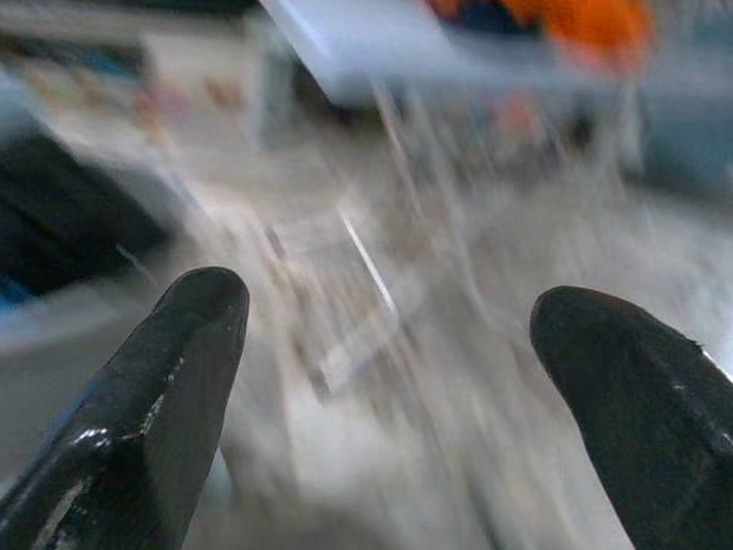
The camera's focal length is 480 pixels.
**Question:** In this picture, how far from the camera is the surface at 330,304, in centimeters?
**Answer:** 124.0 centimeters

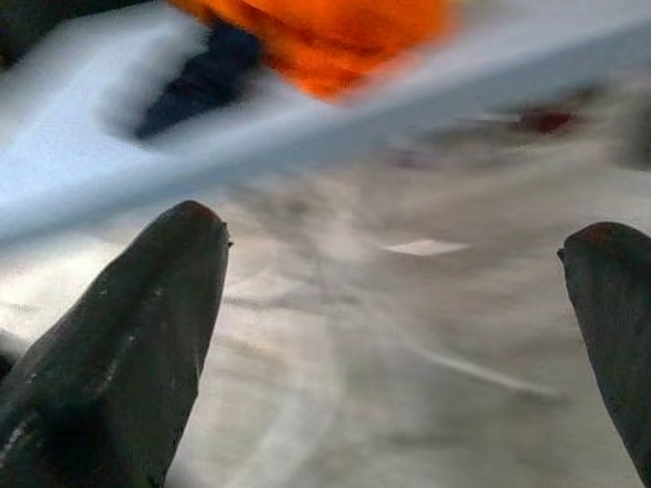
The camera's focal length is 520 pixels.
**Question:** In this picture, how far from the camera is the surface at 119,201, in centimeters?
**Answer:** 46.6 centimeters

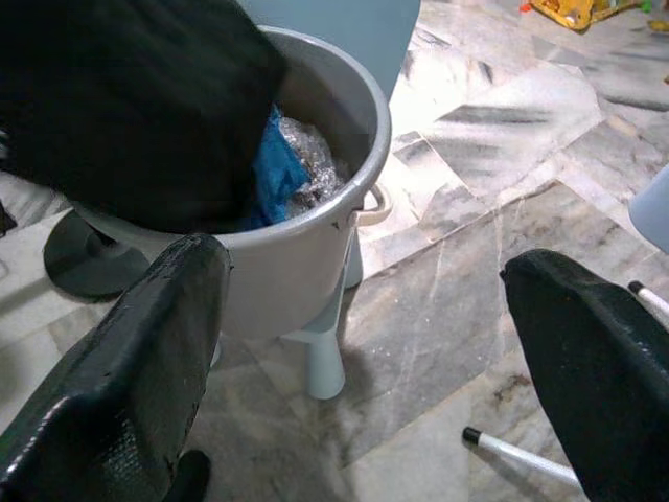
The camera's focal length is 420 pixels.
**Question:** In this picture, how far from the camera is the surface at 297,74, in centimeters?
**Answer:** 51.7 centimeters

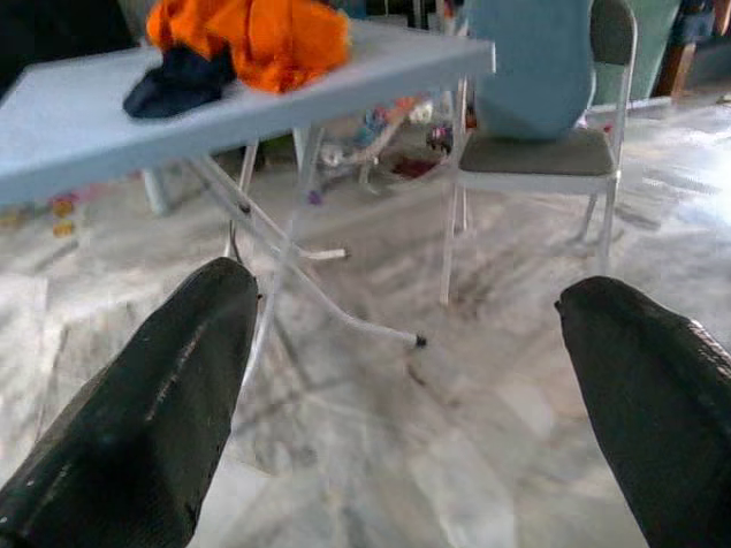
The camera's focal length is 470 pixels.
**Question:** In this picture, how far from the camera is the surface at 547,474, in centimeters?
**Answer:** 92.7 centimeters

